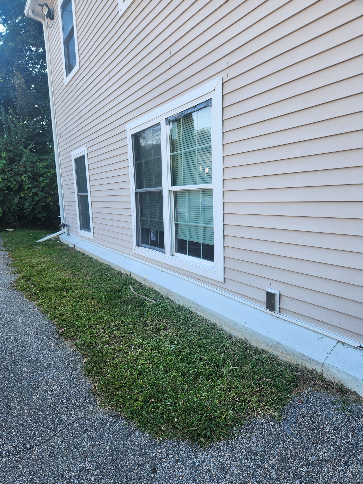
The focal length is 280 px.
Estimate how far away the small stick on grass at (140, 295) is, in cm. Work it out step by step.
Edges: (129, 287), (155, 303)
Physical size ≈ 38.2 cm
Apparent size = √((155 - 129)² + (303 - 287)²) = 31 px
Distance from the camera = focal length × physical size / apparent size = 280 × 38.2 / 31 = 345.0 cm
